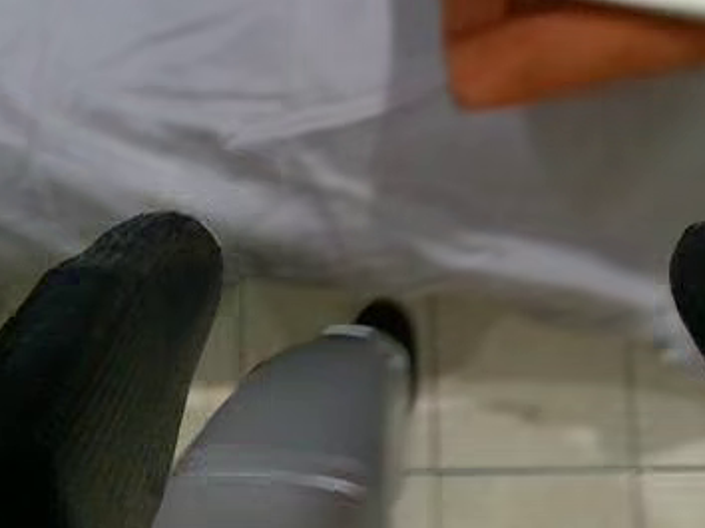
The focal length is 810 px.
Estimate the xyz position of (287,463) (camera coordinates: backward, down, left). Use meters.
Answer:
(-0.257, 0.061, 0.019)

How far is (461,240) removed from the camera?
1.327 ft

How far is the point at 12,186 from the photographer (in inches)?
14.63

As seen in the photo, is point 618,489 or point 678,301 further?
point 618,489

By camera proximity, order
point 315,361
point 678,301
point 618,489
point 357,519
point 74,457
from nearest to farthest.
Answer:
point 74,457 < point 678,301 < point 357,519 < point 315,361 < point 618,489

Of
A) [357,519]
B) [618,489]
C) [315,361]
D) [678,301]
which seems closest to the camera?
[678,301]

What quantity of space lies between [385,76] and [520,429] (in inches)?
19.63

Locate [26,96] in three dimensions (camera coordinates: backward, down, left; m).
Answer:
(-0.360, -0.075, 0.144)

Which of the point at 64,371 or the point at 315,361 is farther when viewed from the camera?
the point at 315,361

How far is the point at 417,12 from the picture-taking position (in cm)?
33.9

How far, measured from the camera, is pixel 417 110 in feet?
1.15

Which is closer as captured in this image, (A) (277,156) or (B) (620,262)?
(A) (277,156)

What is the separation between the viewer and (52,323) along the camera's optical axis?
0.237 ft

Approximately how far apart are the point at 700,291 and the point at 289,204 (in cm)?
28.8

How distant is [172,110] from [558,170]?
0.586 feet

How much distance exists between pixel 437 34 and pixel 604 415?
1.696 ft

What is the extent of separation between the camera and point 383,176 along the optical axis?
0.37 m

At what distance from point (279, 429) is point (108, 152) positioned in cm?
16.1

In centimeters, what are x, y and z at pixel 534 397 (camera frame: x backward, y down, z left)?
(-76.2, 12.4, -17.1)

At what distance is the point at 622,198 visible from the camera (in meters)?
0.38

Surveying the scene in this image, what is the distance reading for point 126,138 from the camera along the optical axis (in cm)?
36.2

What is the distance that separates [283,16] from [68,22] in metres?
0.10

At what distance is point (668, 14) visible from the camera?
233mm
